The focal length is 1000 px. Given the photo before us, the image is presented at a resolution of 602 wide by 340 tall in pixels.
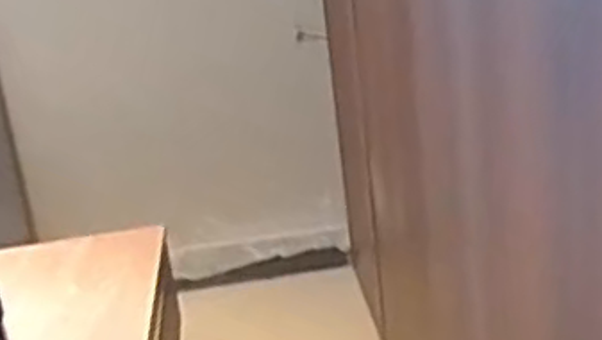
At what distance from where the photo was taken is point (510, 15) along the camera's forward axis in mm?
808

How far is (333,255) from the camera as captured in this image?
2335mm

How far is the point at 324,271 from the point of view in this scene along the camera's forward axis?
2.339m

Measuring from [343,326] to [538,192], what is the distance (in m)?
1.231

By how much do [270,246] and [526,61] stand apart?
1665mm

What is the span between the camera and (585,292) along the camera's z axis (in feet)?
2.294

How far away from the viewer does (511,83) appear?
828 millimetres

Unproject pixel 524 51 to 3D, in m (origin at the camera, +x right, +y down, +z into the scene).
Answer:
(0.175, -0.093, 0.779)

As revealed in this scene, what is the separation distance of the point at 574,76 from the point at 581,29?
35 millimetres

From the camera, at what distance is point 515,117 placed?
83.0cm

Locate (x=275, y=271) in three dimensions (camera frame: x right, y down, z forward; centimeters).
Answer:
(-5.7, 23.3, 231.0)

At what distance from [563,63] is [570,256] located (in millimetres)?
142

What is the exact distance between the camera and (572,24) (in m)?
0.655

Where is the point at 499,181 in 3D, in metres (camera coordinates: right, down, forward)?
(0.182, 0.011, 0.914)

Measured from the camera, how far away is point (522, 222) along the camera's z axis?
85.0 cm

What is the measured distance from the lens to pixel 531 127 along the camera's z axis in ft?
2.569

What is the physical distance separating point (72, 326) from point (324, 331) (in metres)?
0.644
